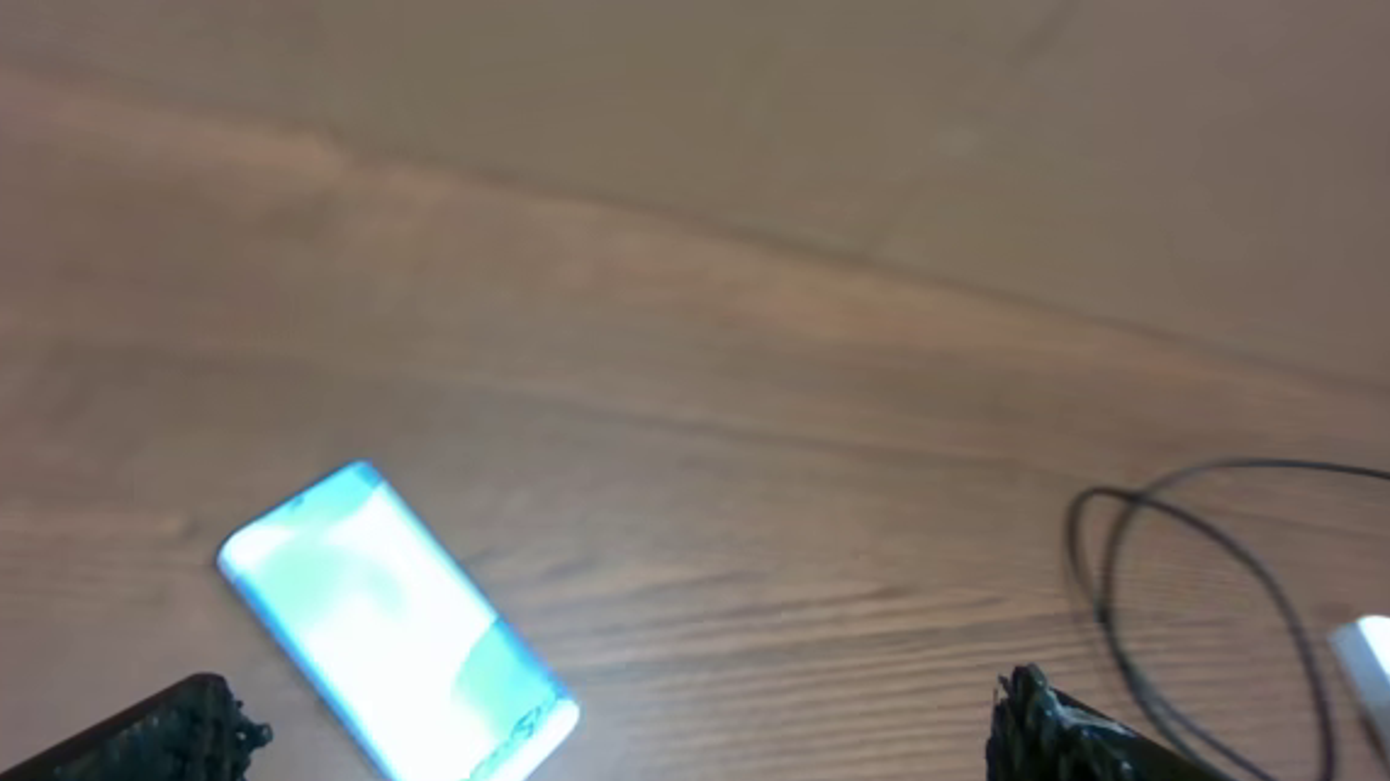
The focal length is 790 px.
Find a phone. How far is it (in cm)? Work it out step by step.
Location: (439, 689)
Opposite edges: (329, 702), (475, 588)
Size in pixels = sqrt((475 - 329)^2 + (702 - 588)^2) = 185 px
Real size ≈ 7.5 cm
Depth = focal length * real size / size in pixels = 790 * 7.5 / 185 = 32.0 cm
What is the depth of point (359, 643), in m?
0.332
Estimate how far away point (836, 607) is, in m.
0.430
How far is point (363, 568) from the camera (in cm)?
34.8
